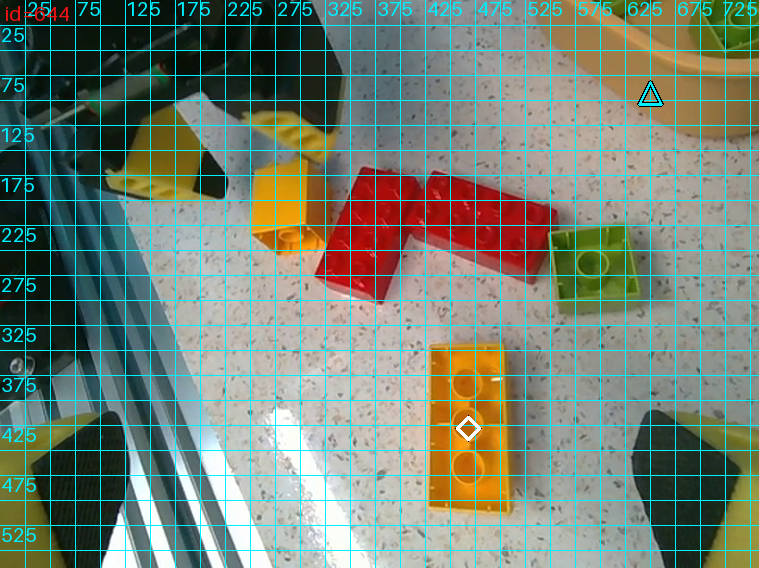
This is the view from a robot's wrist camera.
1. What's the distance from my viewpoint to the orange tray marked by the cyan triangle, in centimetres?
23.8 centimeters
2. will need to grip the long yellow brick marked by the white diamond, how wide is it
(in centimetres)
3.3 centimeters
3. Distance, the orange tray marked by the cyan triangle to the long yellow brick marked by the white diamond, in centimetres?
16.4 centimeters
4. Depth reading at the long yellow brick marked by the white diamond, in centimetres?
21.7 centimeters
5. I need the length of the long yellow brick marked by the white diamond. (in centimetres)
6.3 centimeters
